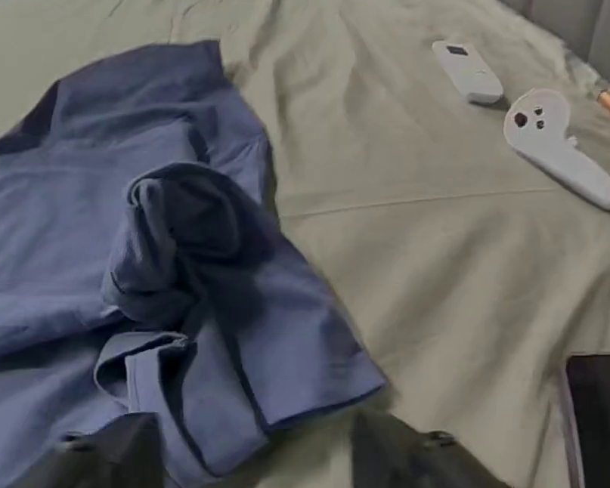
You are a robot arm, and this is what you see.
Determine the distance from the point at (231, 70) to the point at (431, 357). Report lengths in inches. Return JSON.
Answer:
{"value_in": 13.4}
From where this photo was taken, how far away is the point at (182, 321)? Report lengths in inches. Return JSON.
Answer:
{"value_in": 8.2}
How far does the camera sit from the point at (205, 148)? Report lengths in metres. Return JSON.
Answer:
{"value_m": 0.313}
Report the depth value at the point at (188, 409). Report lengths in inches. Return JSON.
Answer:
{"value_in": 6.9}
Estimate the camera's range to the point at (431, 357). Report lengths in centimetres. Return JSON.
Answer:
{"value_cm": 22.3}
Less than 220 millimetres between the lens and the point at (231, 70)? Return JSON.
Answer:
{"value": false}
